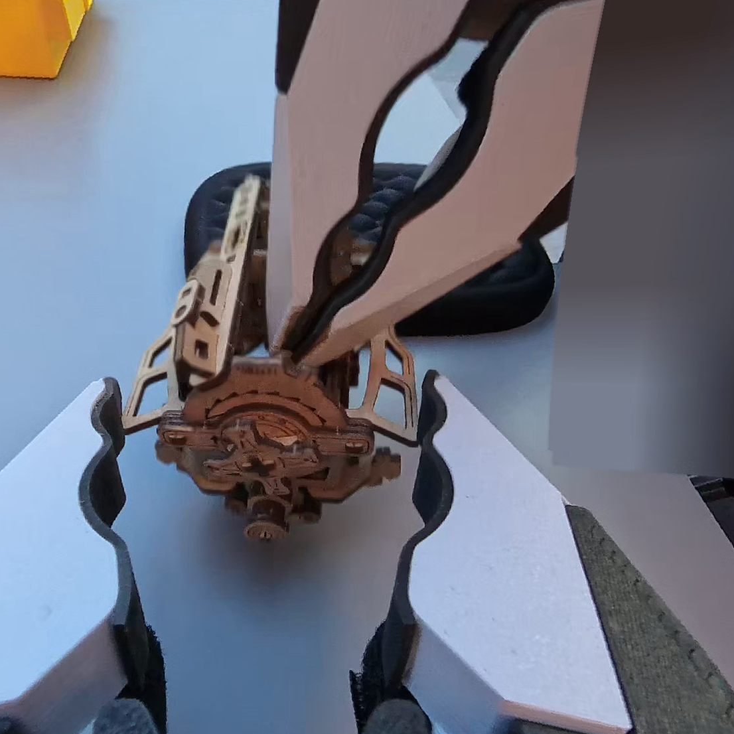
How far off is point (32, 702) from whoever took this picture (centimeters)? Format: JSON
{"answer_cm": 5.2}
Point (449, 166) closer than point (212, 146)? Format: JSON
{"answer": true}
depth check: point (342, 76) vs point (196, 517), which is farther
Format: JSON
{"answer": "point (196, 517)"}
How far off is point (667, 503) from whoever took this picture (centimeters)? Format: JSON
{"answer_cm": 22.4}
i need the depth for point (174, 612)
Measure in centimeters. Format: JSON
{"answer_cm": 15.1}
